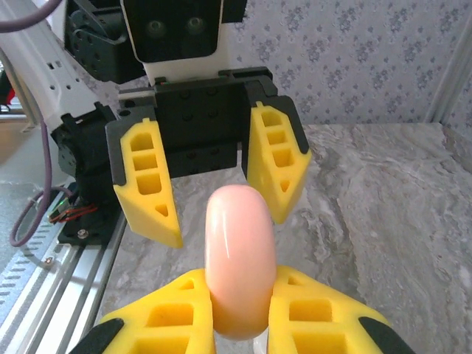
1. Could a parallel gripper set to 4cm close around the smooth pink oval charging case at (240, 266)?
Yes
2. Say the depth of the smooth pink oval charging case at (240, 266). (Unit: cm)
7.4cm
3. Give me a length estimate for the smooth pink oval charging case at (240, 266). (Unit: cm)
4.3cm
